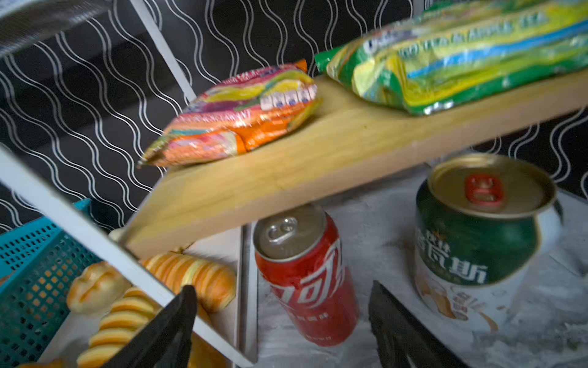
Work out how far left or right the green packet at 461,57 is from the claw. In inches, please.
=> 3.3 in right to line up with the green packet at 461,57.
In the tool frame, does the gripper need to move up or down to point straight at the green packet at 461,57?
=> To aim directly at the green packet at 461,57, the end effector must shift, in its own frame, up.
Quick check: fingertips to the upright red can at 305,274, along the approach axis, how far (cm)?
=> 2.7 cm ahead.
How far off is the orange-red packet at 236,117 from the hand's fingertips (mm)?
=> roughly 102 mm
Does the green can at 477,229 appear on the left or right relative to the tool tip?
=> Going by the photo, right.
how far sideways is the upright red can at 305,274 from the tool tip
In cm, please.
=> For the upright red can at 305,274: 1.5 cm right.
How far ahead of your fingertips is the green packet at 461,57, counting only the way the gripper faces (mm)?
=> Looks like 46 mm.
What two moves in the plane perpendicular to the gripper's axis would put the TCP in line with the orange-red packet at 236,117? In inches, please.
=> The sideways and vertical offset from the gripper's axis to the orange-red packet at 236,117 is 1.2 in left and 2.4 in up.
